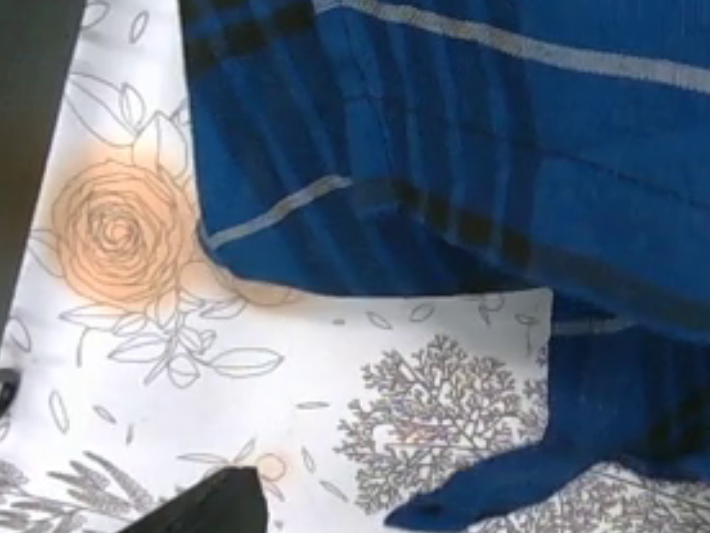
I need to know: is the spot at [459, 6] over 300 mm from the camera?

No.

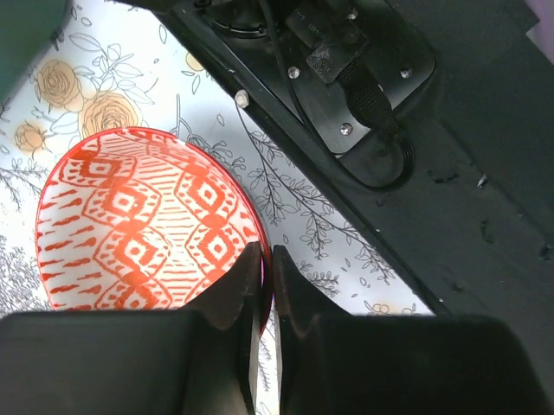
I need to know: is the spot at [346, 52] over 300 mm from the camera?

No.

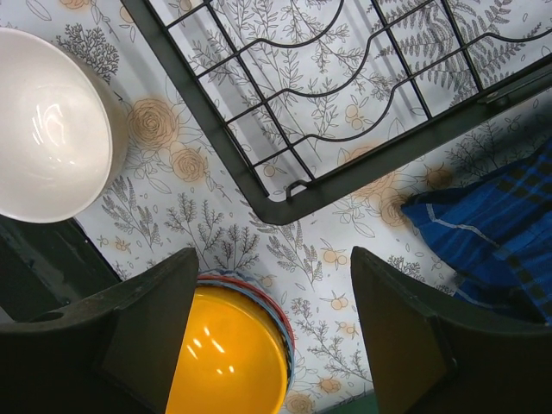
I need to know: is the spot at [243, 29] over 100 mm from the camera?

Yes.

